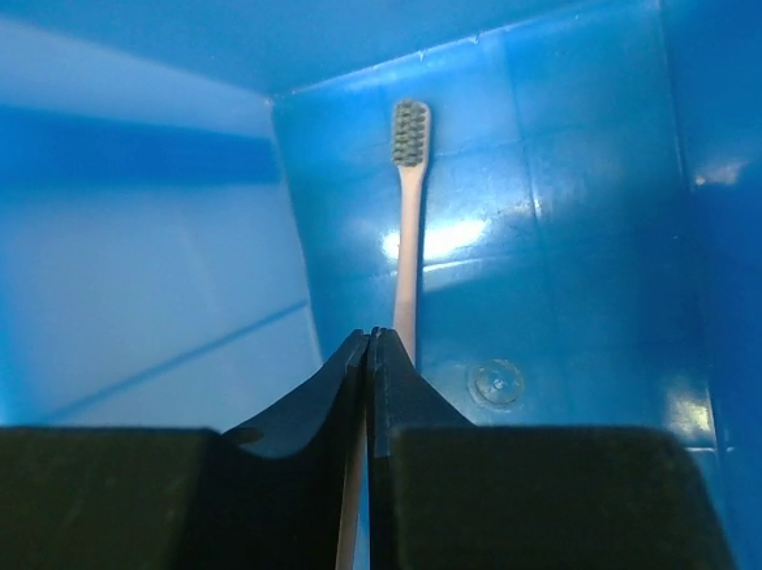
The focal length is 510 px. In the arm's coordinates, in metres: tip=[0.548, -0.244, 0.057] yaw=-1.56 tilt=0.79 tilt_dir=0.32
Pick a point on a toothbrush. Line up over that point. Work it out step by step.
Toothbrush: at (412, 116)
Going straight down, the gripper lands at: (395, 322)
Gap right in the picture ≈ 0.007 m
Gap up in the picture ≈ 0.066 m
Picture right, in the arm's axes = (cos(yaw), sin(yaw)) = (cos(-1.56), sin(-1.56)) = (0.011, -1.000)
Picture up, in the arm's axes = (-sin(yaw), cos(yaw)) = (1.000, 0.011)
Move = gap right × picture right + gap up × picture up = 0.007 × (0.011, -1.000) + 0.066 × (1.000, 0.011) = (0.066, -0.006) m
New position = tip + move = (0.548, -0.244) + (0.066, -0.006) = (0.614, -0.250) m
Distance to move = √(0.066² + (-0.006)²) = 0.066 m
Already lined up (within 0.02 m)? 0.066 ≥ 0.02, so no
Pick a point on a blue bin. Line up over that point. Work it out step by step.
Blue bin: at (186, 190)
Going straight down, the gripper lands at: (395, 322)
Gap right in the picture ≈ -0.045 m
Gap up in the picture ≈ 0.042 m
Picture right, in the arm's axes = (cos(yaw), sin(yaw)) = (cos(-1.56), sin(-1.56)) = (0.011, -1.000)
Picture up, in the arm's axes = (-sin(yaw), cos(yaw)) = (1.000, 0.011)
Move = gap right × picture right + gap up × picture up = -0.045 × (0.011, -1.000) + 0.042 × (1.000, 0.011) = (0.042, 0.045) m
New position = tip + move = (0.548, -0.244) + (0.042, 0.045) = (0.590, -0.199) m
Distance to move = √(0.042² + 0.045²) = 0.062 m
Already lined up (within 0.02 m)? 0.062 ≥ 0.02, so no
